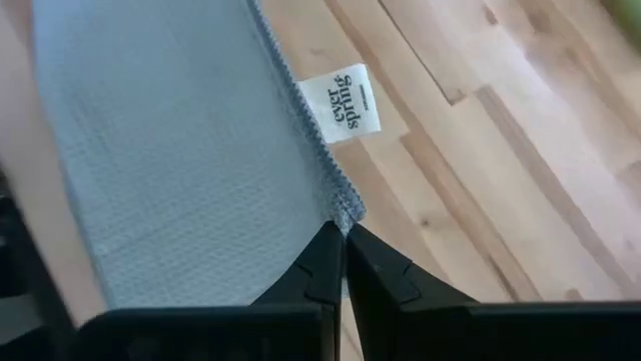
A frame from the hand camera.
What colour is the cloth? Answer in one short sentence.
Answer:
The cloth is a light greyish blue.
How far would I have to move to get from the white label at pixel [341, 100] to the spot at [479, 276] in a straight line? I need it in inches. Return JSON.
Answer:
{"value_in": 7.5}
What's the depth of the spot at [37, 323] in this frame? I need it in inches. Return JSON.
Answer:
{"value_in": 10.2}
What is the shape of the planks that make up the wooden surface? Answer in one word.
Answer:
Rectangular
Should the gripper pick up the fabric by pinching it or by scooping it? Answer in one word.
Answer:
Pinching
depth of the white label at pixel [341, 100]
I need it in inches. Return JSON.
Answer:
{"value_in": 11.4}
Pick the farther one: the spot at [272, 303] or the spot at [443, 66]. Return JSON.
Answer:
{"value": "spot at [443, 66]"}
